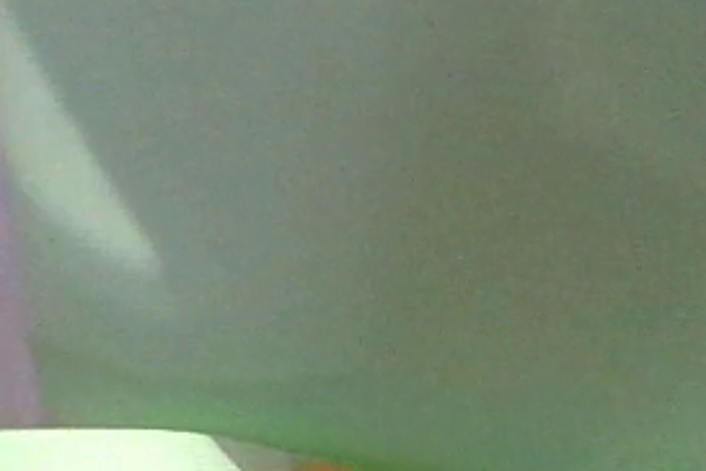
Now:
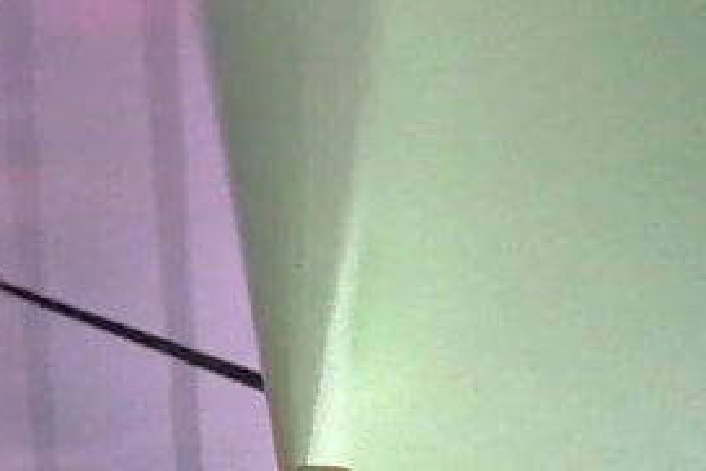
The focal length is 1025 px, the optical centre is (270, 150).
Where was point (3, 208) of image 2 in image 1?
out of view
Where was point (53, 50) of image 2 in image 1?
out of view
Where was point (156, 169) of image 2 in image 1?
out of view
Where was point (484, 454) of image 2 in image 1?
out of view
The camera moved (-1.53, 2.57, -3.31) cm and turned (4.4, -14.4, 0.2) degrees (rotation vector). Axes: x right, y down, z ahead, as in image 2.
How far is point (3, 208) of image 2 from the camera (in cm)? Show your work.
Match in image 1: out of view, so can't triangulate
Depth by eye ~ 34.5 cm
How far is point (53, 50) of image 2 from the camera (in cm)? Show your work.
Match in image 1: out of view, so can't triangulate
Depth by eye ~ 29.5 cm
